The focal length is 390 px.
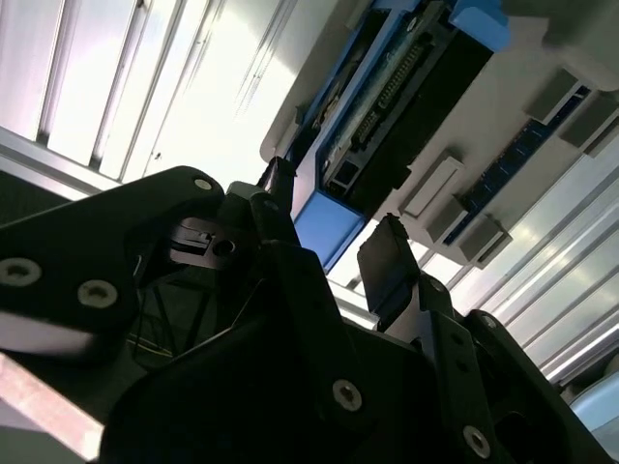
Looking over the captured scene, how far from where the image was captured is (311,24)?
0.248 meters

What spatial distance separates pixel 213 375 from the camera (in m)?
0.065

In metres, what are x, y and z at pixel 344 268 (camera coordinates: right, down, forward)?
(0.034, 0.035, 0.350)

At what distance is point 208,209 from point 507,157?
25.0 centimetres

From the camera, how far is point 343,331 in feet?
0.251

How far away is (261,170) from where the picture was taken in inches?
11.86

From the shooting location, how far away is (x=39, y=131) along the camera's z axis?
287 mm

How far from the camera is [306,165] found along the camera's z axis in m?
0.165

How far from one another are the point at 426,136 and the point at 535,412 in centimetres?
8.4

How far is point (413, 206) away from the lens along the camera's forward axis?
29.7 cm

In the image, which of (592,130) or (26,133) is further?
(26,133)

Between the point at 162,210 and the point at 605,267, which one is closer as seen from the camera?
the point at 162,210

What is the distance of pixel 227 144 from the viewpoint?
11.45 inches

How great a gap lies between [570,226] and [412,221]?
14.2 cm

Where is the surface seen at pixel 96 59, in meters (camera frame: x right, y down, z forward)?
(-0.145, -0.117, 0.261)

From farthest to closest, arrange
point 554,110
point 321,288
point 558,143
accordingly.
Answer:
point 558,143, point 554,110, point 321,288

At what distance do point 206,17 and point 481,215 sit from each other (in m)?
0.249

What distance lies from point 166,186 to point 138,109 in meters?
0.218

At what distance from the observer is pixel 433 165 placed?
28.5 centimetres

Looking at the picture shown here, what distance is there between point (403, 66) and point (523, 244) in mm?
275

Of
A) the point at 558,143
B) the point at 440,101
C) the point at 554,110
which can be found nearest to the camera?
the point at 440,101

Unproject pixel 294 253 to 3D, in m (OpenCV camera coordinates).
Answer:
(-0.003, 0.006, 0.091)

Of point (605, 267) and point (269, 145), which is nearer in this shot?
point (269, 145)
